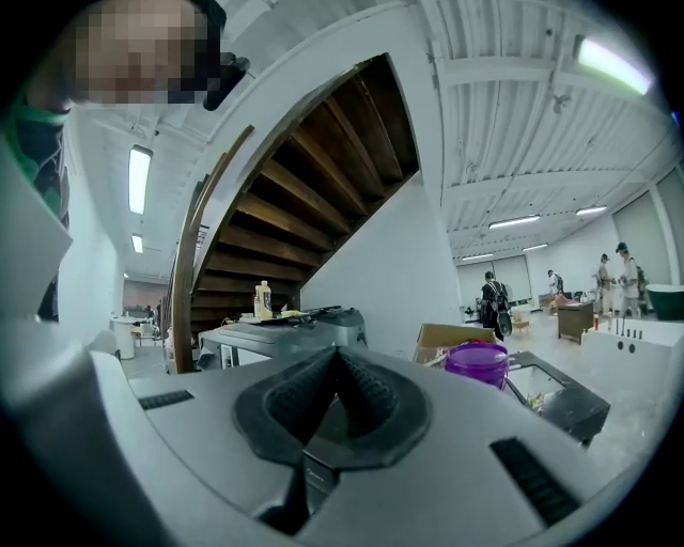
Camera-to-spot at (234, 172) range (m)? A rough figure will do. Leave out the unit.
Answer:
1.2
I need to know which of the spot at (363, 176) and the spot at (356, 303) is farther from the camera.
Answer:
spot at (356, 303)
whats closer to the camera the spot at (413, 343) or the spot at (358, 279)
Answer:
spot at (413, 343)
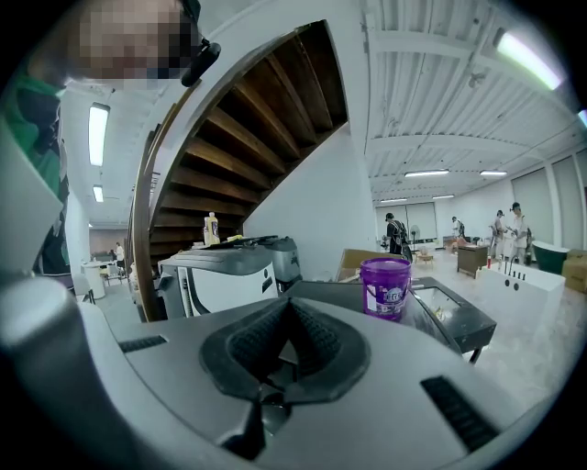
Camera-to-spot at (337, 292) range (m)? A rough figure will do. Leave out the unit.
Answer:
0.6
I need to know which of the spot at (341, 147) and the spot at (366, 111) is farther from the camera.
Answer:
spot at (341, 147)
whats closer to the camera the spot at (224, 179) or the spot at (260, 256)
Answer:
spot at (260, 256)
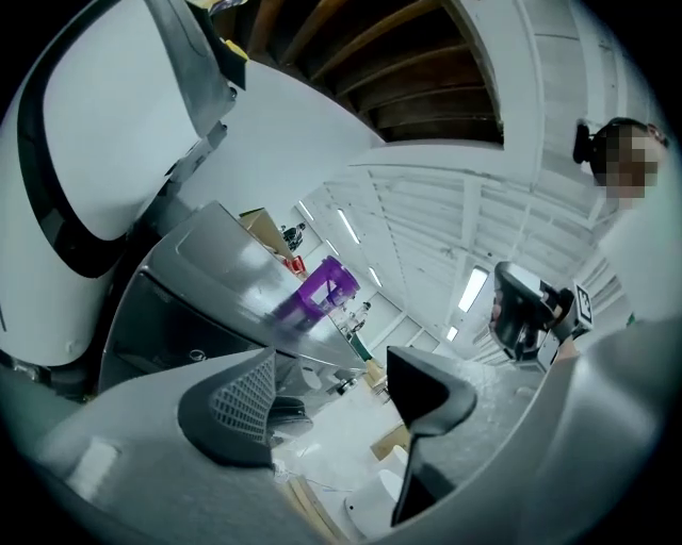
Camera-to-spot at (274, 210) range (m)? A rough figure will do. Leave out the unit.
Answer:
1.5
I need to know which of the spot at (220, 152) and the spot at (261, 187) is farther from the camera.
Answer:
spot at (261, 187)
whats closer to the camera the spot at (192, 306) or the spot at (442, 139)
Answer:
spot at (192, 306)
